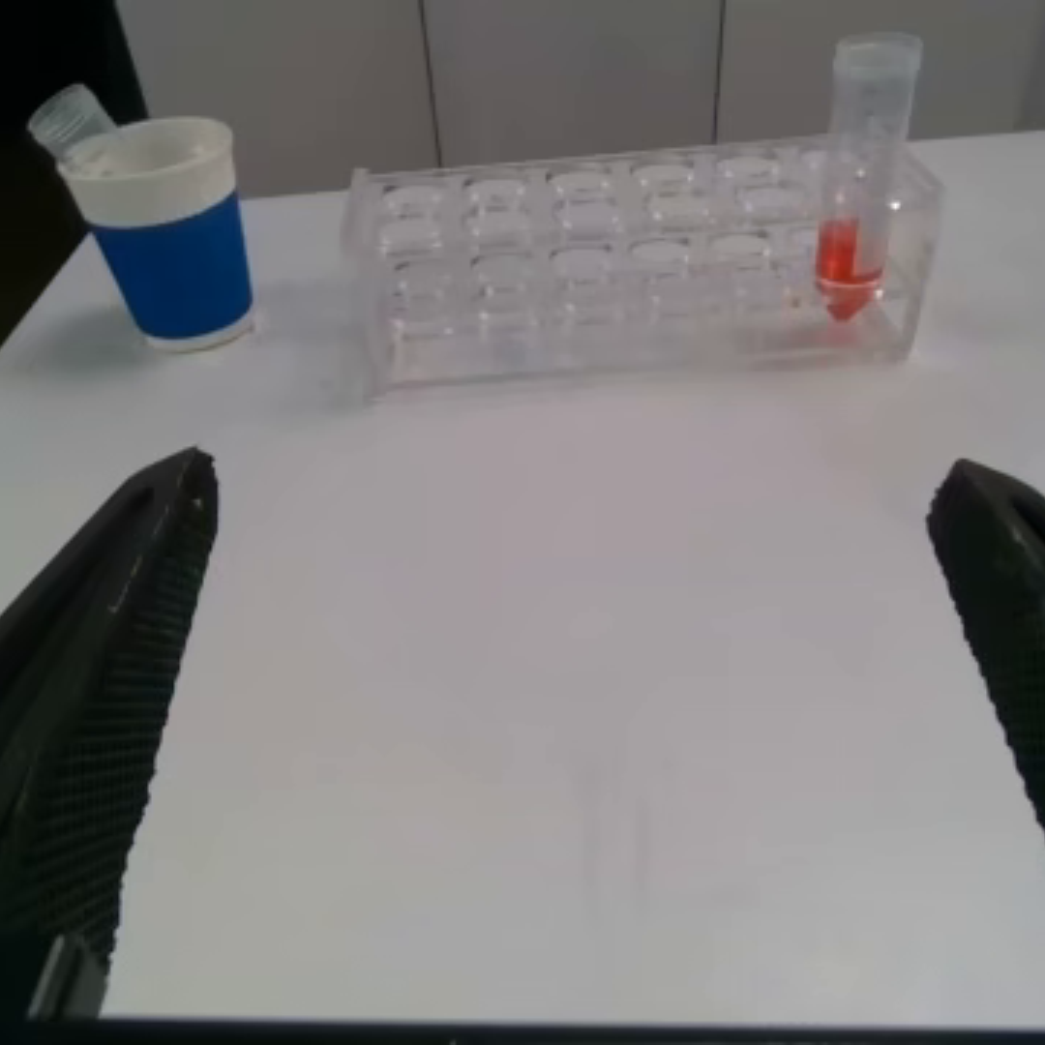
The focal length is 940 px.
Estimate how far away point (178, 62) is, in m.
1.100
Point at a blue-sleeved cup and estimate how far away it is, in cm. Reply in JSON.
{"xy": [137, 198], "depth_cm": 40.4}
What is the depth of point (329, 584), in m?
0.331
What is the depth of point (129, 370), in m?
0.457
